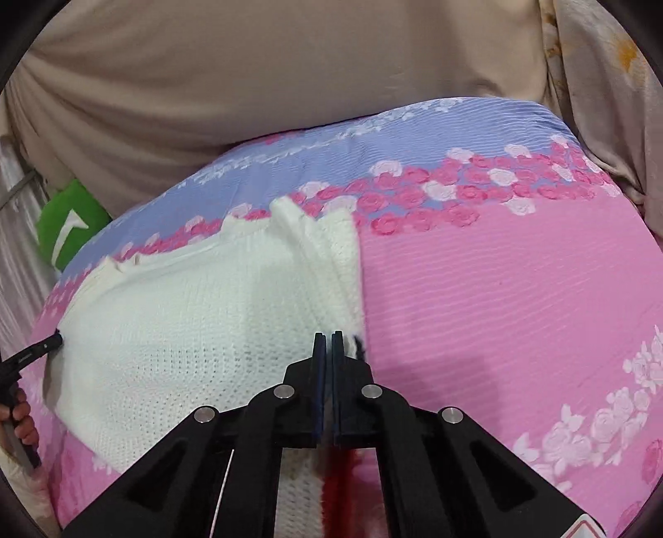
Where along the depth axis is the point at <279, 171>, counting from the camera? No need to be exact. about 34 centimeters
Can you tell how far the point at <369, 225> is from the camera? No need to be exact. about 22 centimeters
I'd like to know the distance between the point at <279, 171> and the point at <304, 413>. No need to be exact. about 34 centimeters
